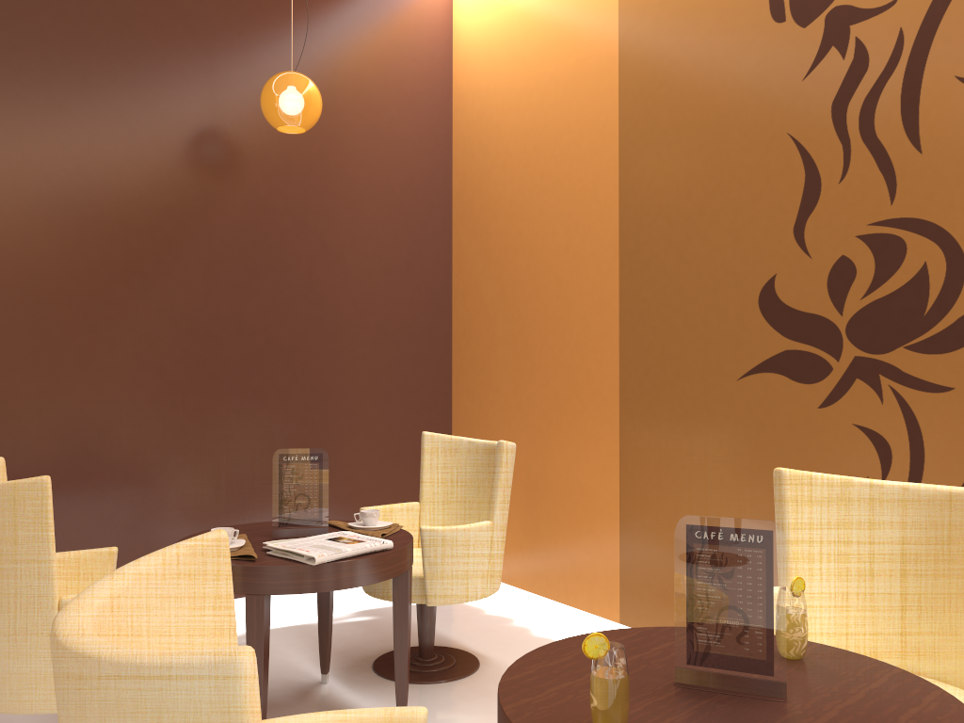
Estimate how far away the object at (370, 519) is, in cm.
333.0
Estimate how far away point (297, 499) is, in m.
3.16
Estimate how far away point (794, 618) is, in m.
1.78
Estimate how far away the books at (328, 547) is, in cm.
291.5
